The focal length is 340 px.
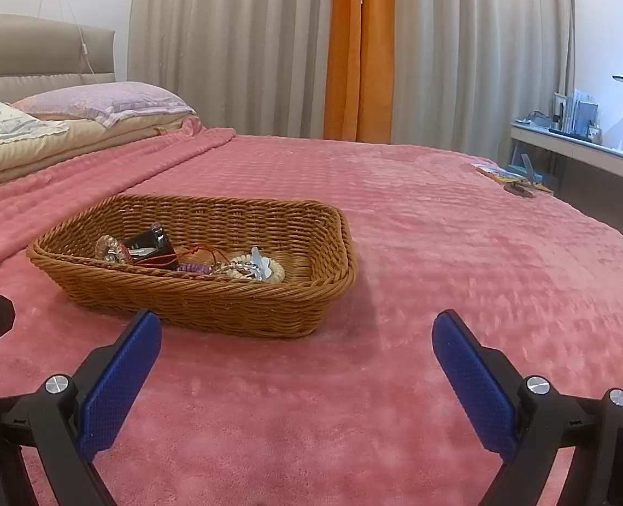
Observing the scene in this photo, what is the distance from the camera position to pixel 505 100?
1.776 metres

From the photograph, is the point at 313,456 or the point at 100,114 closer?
the point at 313,456

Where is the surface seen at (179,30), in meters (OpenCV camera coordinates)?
(-0.854, -1.431, 1.714)

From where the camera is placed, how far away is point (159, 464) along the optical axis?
0.470 feet

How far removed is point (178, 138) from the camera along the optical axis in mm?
1105

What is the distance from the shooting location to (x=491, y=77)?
5.663 feet

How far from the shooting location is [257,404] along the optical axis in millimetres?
195

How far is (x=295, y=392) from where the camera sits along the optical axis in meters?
0.207

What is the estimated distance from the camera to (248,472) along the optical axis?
15.0 centimetres

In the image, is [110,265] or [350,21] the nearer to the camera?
[110,265]

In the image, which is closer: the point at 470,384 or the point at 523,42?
the point at 470,384

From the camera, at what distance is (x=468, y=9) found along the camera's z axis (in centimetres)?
156.7

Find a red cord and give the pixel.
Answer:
(169,257)

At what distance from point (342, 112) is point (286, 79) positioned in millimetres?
397

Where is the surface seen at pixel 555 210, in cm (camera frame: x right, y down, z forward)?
(59.9, -8.9, 66.4)

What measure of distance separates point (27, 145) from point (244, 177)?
1.649 feet

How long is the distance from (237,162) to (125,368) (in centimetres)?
85.0

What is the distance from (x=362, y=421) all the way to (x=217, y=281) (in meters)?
0.130
